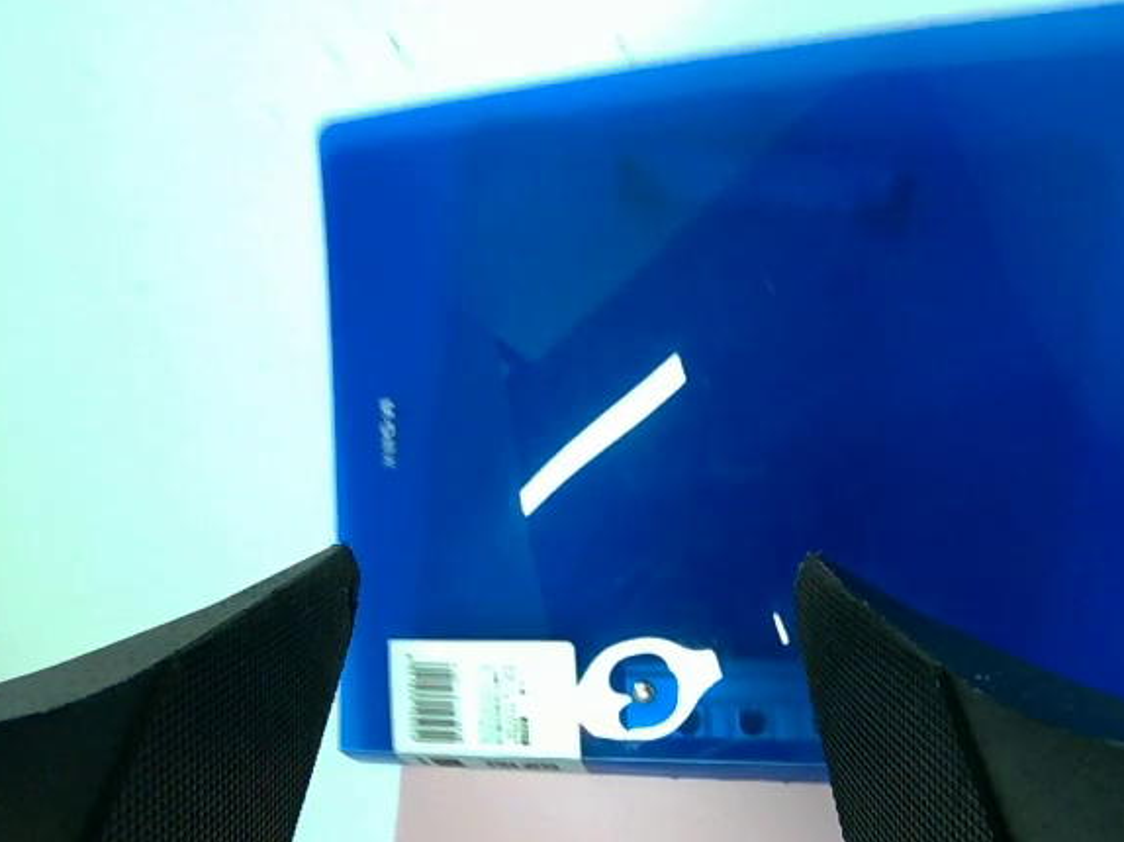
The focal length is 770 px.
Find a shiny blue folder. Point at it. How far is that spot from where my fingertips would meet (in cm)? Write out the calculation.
Where the fingertips would meet: pixel (569, 564), depth ≈ 14.9 cm
Shiny blue folder: pixel (799, 331), depth ≈ 25.4 cm
Ahead = object depth - fingertip depth = 25.4 - 14.9 = 10.5 cm
Right of the fingertips ≈ 7.2 cm
Down from the fingertips ≈ -6.4 cm
Distance = √(ahead² + right² + down²) = √(10.5² + 7.2² + (-6.4)²) = 14.2 cm
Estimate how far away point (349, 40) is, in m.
0.281
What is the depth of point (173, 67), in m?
0.297
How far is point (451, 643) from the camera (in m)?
0.279
